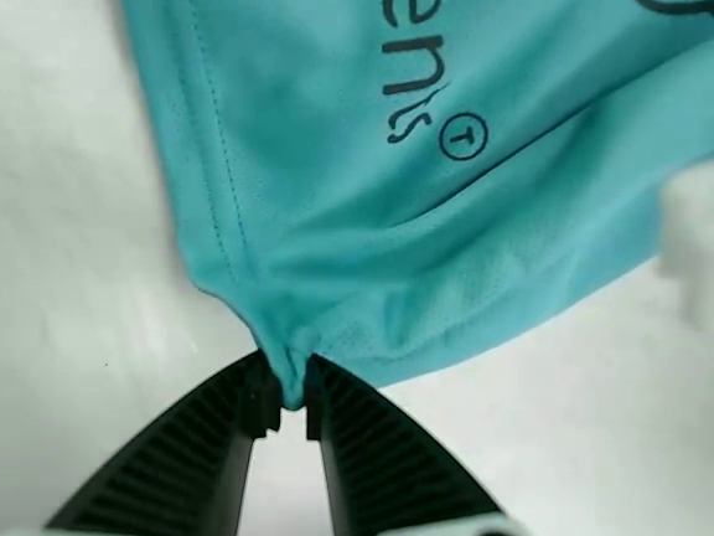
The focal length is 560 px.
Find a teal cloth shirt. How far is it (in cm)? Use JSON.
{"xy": [409, 173], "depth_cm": 14.6}
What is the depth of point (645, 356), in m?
0.177
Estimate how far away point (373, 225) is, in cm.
15.1
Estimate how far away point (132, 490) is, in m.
0.088
